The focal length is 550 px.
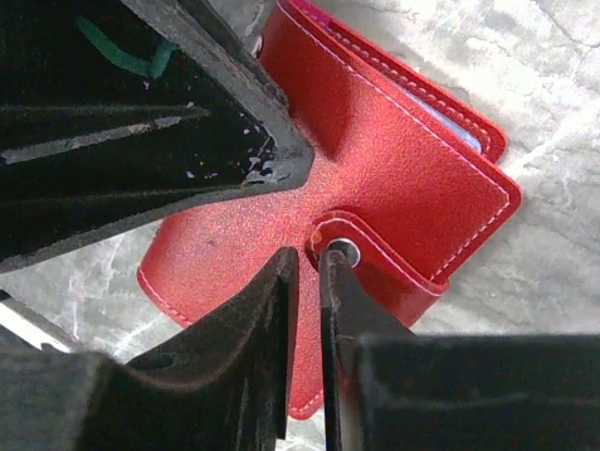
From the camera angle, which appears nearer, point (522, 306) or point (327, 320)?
point (327, 320)

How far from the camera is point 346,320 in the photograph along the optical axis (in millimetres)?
93

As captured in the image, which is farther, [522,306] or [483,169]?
[522,306]

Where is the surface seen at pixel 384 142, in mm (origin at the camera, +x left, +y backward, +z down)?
(-22, -138, -21)

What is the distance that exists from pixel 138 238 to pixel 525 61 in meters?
0.14

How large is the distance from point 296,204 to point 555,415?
0.12m

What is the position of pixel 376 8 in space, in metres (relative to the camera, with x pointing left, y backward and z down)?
(-0.020, -0.140, -0.057)

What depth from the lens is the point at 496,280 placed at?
0.16 metres

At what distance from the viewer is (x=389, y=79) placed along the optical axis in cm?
13.5

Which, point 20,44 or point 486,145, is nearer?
point 20,44

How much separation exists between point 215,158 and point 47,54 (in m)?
0.04

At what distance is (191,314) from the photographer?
0.593ft

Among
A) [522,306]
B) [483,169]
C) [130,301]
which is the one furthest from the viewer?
[130,301]

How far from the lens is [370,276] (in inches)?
5.86

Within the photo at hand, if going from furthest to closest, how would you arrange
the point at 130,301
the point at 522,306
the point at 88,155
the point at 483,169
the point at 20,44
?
the point at 130,301 → the point at 522,306 → the point at 483,169 → the point at 88,155 → the point at 20,44

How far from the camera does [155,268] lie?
0.595 feet

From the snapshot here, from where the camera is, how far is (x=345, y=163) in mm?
144

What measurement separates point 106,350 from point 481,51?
0.19 m

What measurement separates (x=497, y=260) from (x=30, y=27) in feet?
0.42

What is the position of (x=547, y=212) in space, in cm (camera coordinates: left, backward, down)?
(-6.8, -14.5, -0.4)

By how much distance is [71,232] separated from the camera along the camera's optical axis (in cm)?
10.7

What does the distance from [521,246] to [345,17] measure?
3.17 inches

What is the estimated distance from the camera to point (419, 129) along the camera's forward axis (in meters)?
0.13
